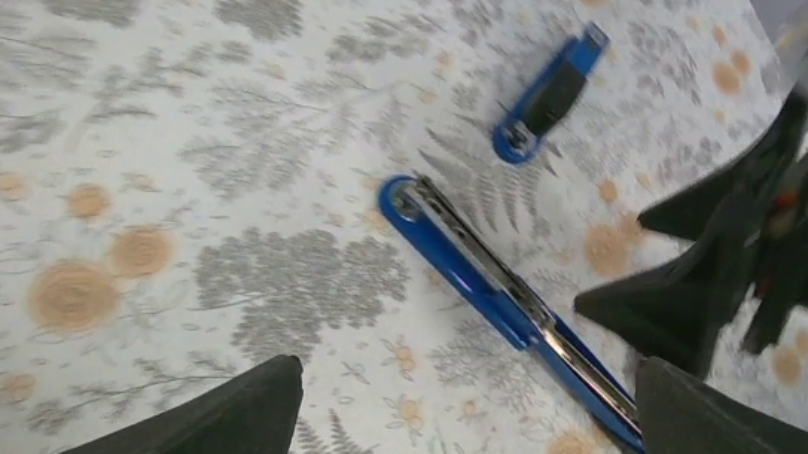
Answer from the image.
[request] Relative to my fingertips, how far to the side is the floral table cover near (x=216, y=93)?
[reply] Close to 6.5 inches to the left.
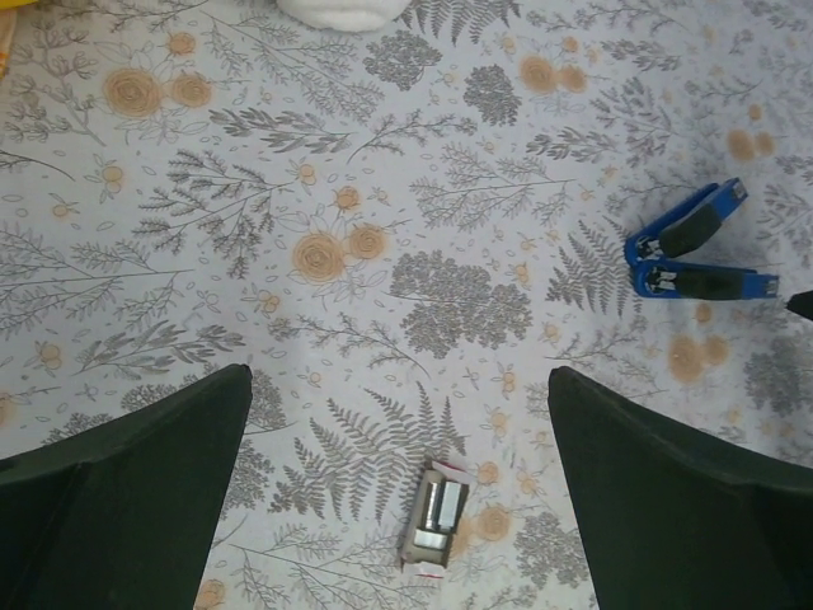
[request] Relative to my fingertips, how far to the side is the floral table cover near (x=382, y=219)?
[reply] Close to 0.7 inches to the left.
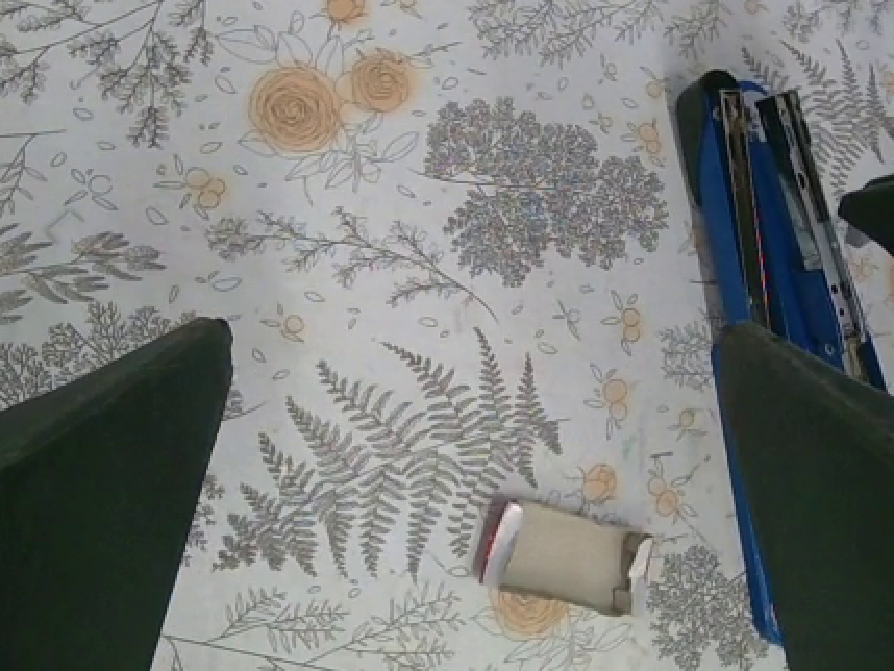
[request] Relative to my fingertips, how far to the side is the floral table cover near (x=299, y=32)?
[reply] Close to 3.2 inches to the left.
